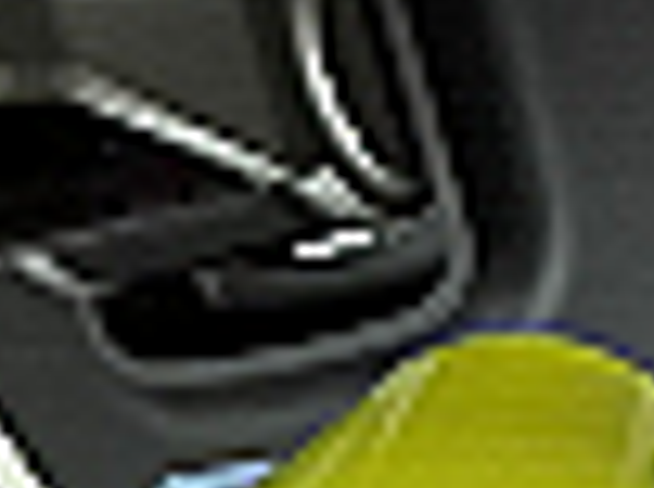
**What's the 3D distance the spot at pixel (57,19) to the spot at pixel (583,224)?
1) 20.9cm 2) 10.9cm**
1

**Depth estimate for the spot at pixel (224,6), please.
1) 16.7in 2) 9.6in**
1

